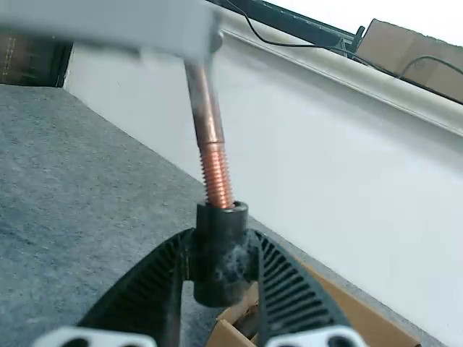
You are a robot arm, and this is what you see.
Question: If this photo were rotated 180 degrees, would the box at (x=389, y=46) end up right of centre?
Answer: no

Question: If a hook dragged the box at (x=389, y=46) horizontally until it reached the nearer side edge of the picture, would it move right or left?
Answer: right

